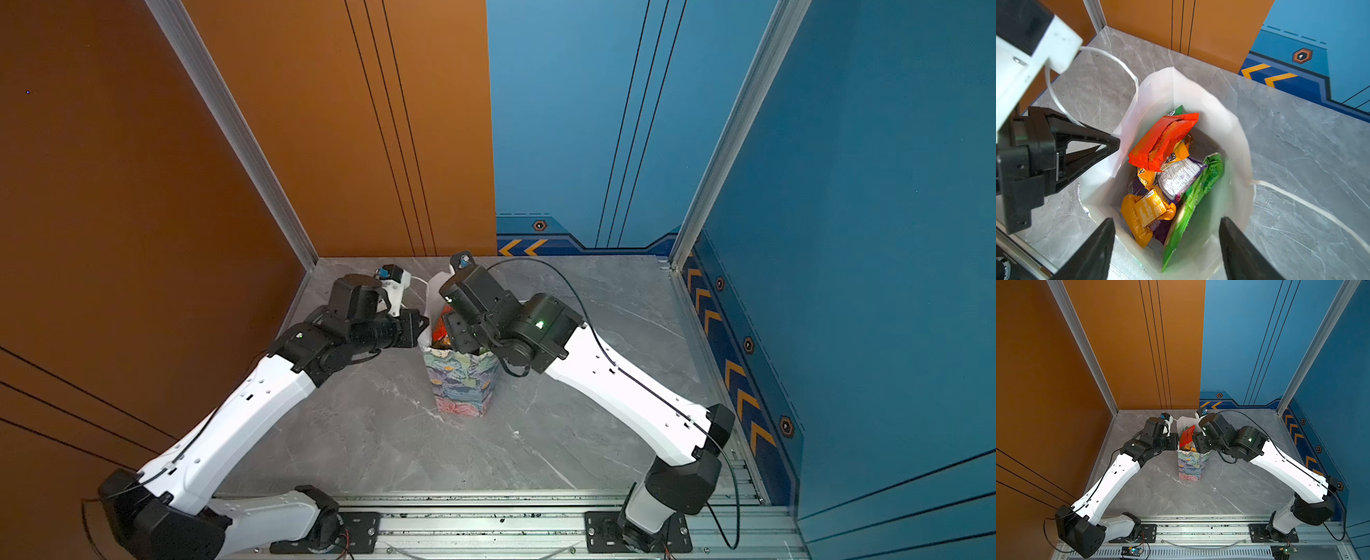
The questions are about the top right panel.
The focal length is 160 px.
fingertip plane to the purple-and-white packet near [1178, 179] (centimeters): 10.9
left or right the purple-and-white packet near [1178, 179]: right
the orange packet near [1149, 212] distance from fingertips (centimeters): 12.6
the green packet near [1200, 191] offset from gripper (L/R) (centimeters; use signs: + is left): -5.1
